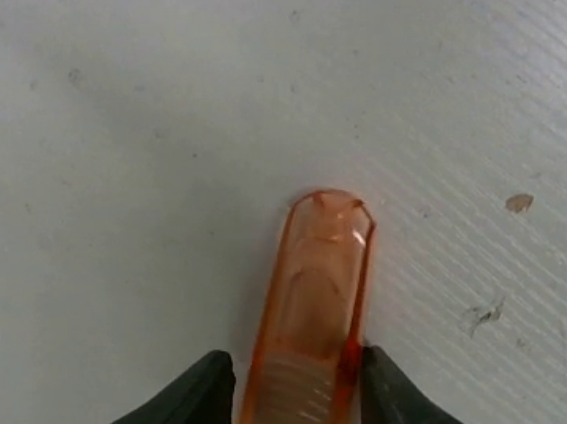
- How much distance separates the camera from the desk at pixel column 46, row 135? Use a full sentence.
- From where the picture was taken, the desk at pixel column 46, row 135 is about 6.1 in away.
- Give an estimate of the distance between the orange cap at pixel column 323, row 261 and the desk at pixel column 46, row 135. Use a full sentence.
- The vector from the orange cap at pixel column 323, row 261 to the desk at pixel column 46, row 135 has a length of 2.9 in.
- Please give distance of the spot at pixel column 116, row 296 from the spot at pixel column 59, row 416. Use a full sentence.
- The distance separating the spot at pixel column 116, row 296 and the spot at pixel column 59, row 416 is roughly 1.5 in.
- How far is the spot at pixel column 339, row 176 to the spot at pixel column 255, row 147? Reply in plain English.
- Straight-line distance, the spot at pixel column 339, row 176 to the spot at pixel column 255, row 147: 0.8 in.
- When you look at this photo, can you tell me which of the two, the spot at pixel column 339, row 176 or the spot at pixel column 59, row 416, is positioned farther away from the camera that took it? Use a full sentence.
- From the camera's viewpoint, the farther of the spot at pixel column 339, row 176 and the spot at pixel column 59, row 416 is the spot at pixel column 59, row 416.
